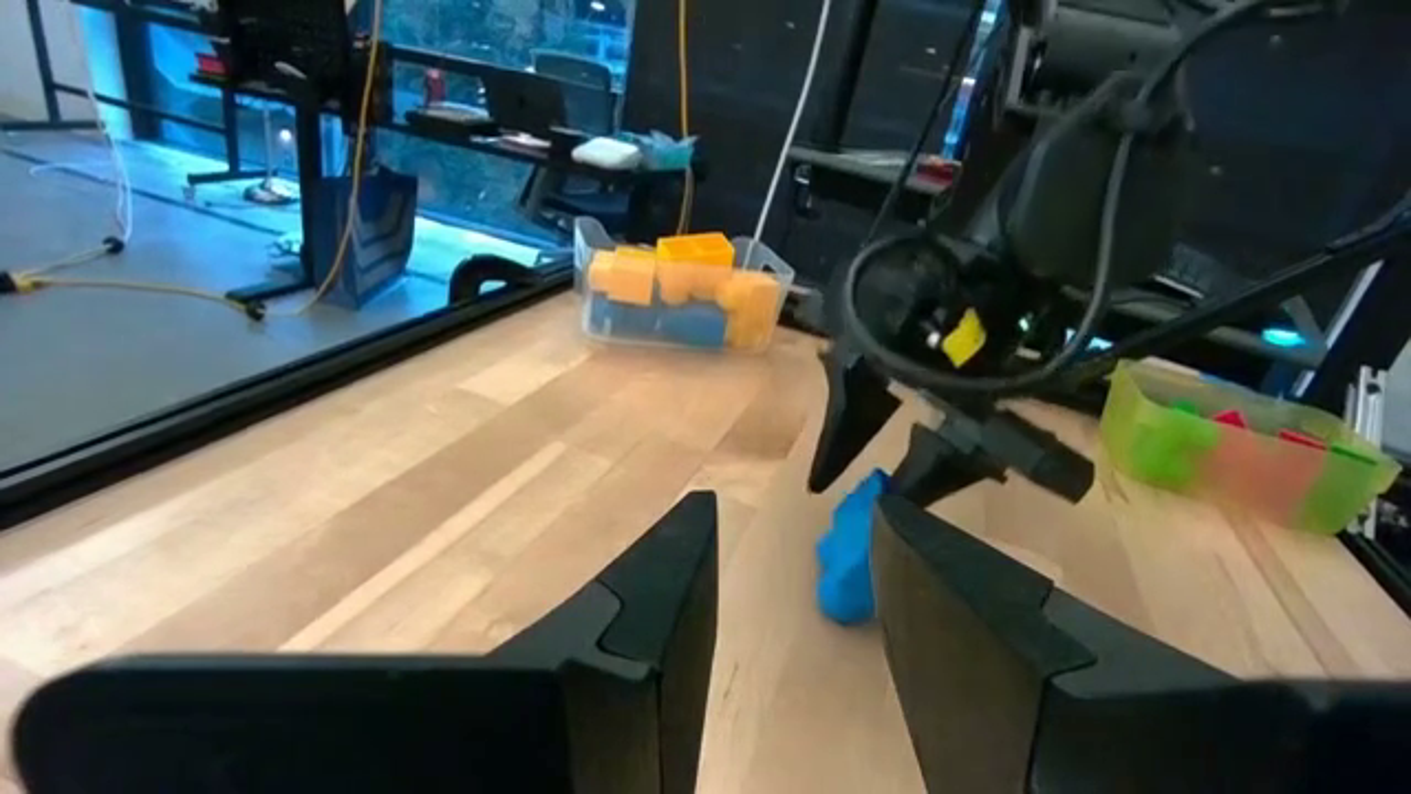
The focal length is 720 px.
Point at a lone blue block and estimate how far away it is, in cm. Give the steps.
Pixel: (854, 548)
Edge pixels: (839, 622), (858, 482)
Size in the image = sqrt((858 - 839)**2 + (622 - 482)**2) = 141 px
Actual size ~ 7.3 cm
Depth = focal length * actual size / size in the image = 720 * 7.3 / 141 = 37.3 cm
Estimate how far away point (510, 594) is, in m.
0.337
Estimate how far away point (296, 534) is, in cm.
34.4
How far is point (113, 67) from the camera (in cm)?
353.2
